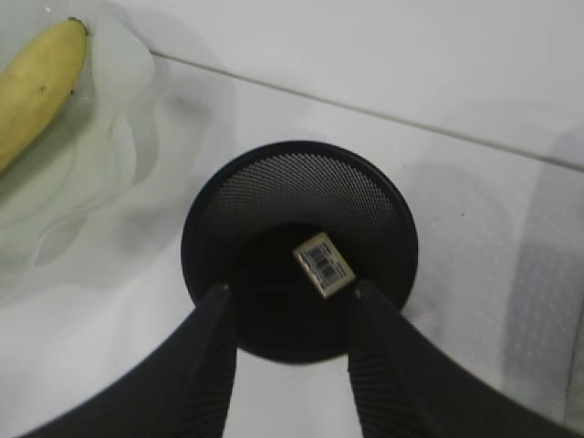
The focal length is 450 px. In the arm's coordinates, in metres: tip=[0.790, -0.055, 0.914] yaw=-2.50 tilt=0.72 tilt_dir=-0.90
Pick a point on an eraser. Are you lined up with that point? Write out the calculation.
Eraser: pixel (322, 263)
Where the gripper would land if lowered straight down: (291, 315)
Offset right in the picture ≈ 0.018 m
Offset up in the picture ≈ 0.027 m
Picture right, in the arm's axes = (cos(yaw), sin(yaw)) = (cos(-2.50), sin(-2.50)) = (-0.801, -0.598)
Picture up, in the arm's axes = (-sin(yaw), cos(yaw)) = (0.598, -0.801)
Move = offset right × picture right + offset up × picture up = 0.018 × (-0.801, -0.598) + 0.027 × (0.598, -0.801) = (0.002, -0.032) m
Goal = tip + move = (0.790, -0.055) + (0.002, -0.032) = (0.792, -0.087) m
Length of the move = √(0.002² + (-0.032)²) = 0.032 m
Lined up (within 0.02 m)? 0.032 ≥ 0.02, so no
